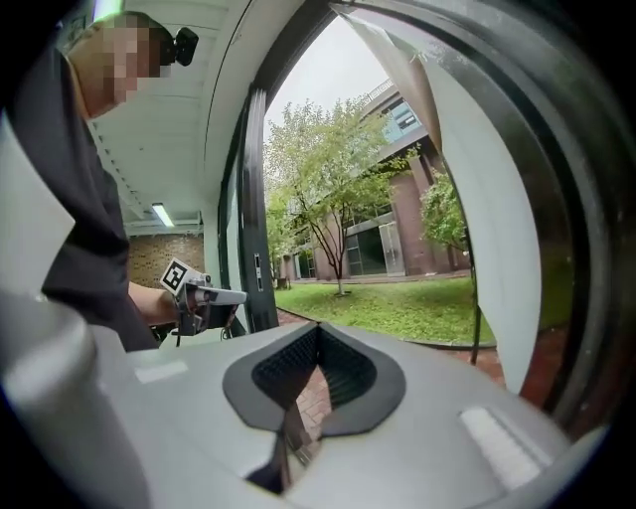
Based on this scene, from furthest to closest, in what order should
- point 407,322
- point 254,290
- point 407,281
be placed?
point 407,281 > point 407,322 > point 254,290

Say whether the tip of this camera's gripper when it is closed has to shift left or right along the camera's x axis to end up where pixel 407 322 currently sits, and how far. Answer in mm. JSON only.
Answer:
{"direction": "right", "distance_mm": 1416}

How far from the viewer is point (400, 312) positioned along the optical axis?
8.260 ft

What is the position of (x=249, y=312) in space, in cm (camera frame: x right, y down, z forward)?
(-30.1, 26.7, 59.0)

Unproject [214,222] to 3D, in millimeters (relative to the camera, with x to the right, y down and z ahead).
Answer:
(-2340, -640, 2917)

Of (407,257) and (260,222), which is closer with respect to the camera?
(260,222)

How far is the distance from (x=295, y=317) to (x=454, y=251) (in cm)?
609.1

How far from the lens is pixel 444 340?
1.301 m

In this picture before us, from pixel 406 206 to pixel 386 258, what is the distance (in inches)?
106.99

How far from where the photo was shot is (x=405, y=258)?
6339 millimetres

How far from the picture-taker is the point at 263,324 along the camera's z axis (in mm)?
596

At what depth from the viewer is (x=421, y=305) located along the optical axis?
2.558m

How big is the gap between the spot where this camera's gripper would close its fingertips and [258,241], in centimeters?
60.9

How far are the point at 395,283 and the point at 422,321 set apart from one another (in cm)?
347.1

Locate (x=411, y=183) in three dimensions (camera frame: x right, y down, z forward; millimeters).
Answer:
(4160, -3048, 5836)

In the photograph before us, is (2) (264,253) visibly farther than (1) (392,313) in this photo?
No

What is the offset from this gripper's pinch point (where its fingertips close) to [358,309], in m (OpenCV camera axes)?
(0.891, 1.290, 3.150)

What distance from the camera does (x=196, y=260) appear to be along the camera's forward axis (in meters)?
3.360

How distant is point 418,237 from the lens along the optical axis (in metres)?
5.824

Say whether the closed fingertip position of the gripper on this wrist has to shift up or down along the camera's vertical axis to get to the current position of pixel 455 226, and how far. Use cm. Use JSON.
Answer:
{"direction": "up", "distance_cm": 48.9}

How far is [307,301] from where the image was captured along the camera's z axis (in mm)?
4802

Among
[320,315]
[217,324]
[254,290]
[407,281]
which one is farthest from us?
[407,281]

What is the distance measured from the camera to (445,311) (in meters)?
1.975

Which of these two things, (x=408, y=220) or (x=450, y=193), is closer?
(x=450, y=193)

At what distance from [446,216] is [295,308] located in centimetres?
425.5

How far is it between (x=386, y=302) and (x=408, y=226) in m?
4.444

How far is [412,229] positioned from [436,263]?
5.949 feet
